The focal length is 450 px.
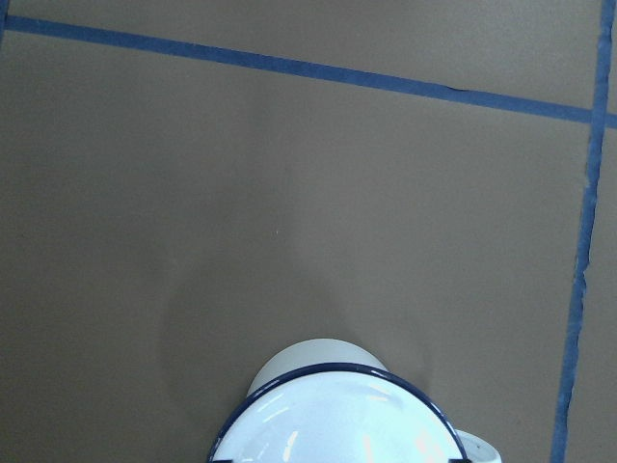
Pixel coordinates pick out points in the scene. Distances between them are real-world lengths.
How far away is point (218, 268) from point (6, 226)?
0.441ft

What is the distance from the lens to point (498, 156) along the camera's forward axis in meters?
0.29

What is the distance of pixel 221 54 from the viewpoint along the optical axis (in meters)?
0.29

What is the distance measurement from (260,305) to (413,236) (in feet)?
0.35

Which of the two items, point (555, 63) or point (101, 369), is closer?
point (101, 369)

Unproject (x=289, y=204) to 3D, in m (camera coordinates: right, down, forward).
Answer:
(-0.012, -0.019, 0.285)

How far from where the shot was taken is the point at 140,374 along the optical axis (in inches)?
10.86

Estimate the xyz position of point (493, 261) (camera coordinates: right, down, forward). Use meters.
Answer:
(0.118, 0.018, 0.287)

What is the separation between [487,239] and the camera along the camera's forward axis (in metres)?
0.29

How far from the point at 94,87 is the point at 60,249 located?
0.10 m

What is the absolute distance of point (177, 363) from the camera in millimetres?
277

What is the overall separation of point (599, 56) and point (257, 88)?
227 mm

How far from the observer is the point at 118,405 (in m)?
0.27

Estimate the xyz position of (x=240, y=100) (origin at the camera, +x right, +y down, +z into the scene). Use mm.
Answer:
(-44, -85, 287)

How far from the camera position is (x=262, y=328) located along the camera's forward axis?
280 mm

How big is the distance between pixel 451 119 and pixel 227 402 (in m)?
0.23

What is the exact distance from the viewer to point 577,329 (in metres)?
0.29

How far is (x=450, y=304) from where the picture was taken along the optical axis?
0.28 metres

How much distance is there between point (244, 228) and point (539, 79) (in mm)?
216
